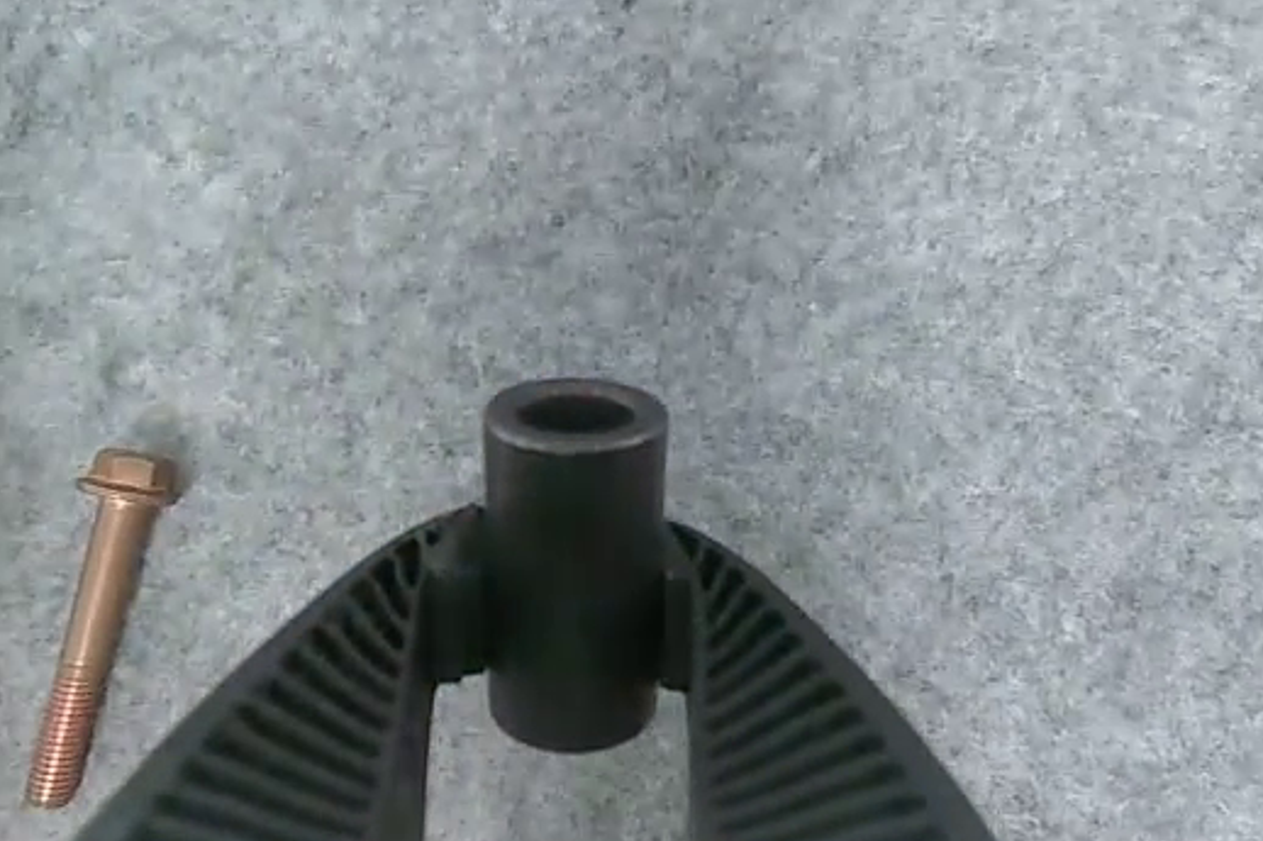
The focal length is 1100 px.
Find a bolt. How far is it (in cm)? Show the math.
Location: (98, 622)
Edge pixels: (27, 787), (139, 454)
Size in pixels = √((139 − 27)² + (787 − 454)²) = 351 px
Actual size ≈ 7.3 cm
Depth = focal length × actual size / size in pixels = 1100 × 7.3 / 351 = 22.9 cm
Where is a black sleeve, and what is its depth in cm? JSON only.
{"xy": [571, 515], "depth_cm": 10.6}
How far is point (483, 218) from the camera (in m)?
0.252
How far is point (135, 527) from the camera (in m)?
0.239
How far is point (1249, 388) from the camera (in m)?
0.225
